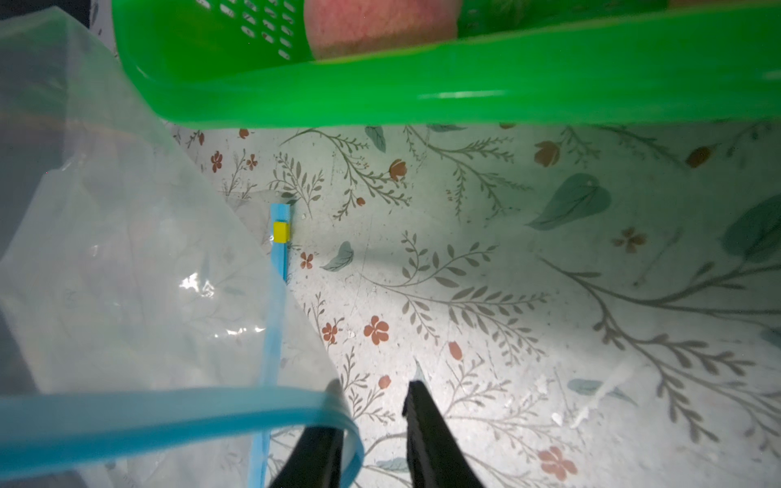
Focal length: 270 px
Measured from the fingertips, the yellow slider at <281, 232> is 14 cm away.
